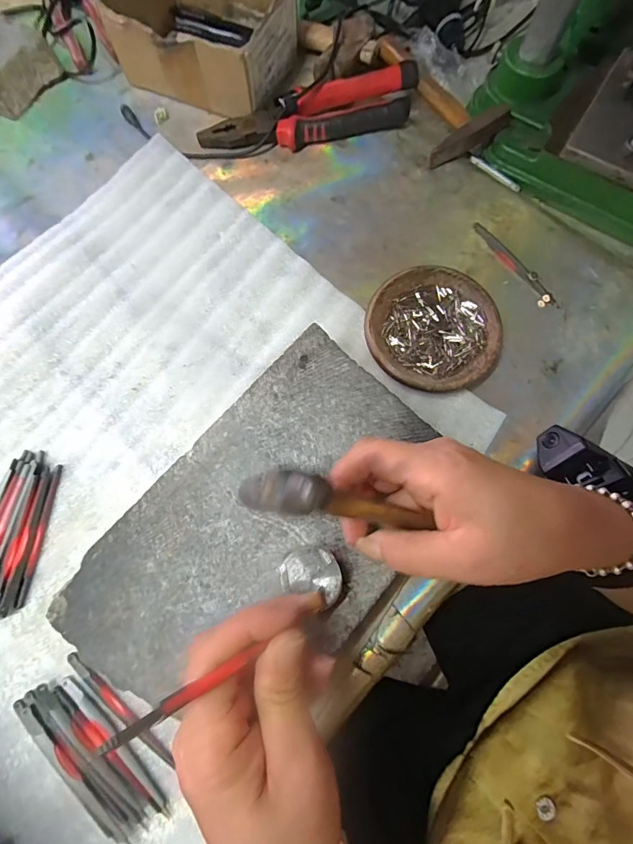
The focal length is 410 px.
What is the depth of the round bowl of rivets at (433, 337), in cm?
34.9
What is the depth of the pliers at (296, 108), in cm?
41.1
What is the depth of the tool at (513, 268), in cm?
37.2
